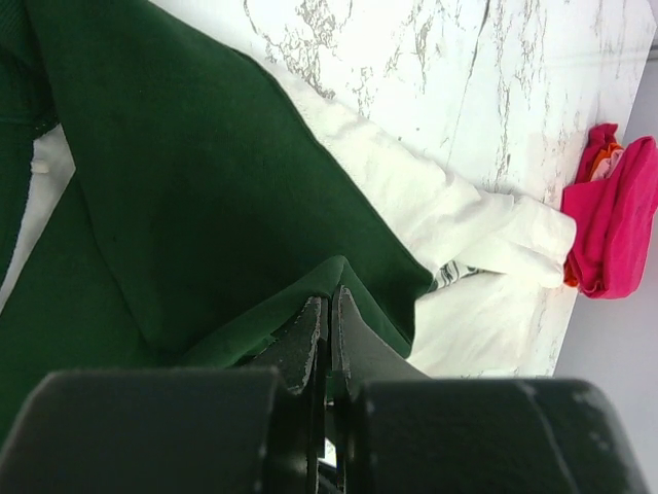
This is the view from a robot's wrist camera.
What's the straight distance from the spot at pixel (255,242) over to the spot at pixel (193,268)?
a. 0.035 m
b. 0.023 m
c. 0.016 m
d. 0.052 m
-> a
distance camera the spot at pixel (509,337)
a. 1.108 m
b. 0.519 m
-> b
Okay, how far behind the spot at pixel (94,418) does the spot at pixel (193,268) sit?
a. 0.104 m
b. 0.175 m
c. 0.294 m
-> b
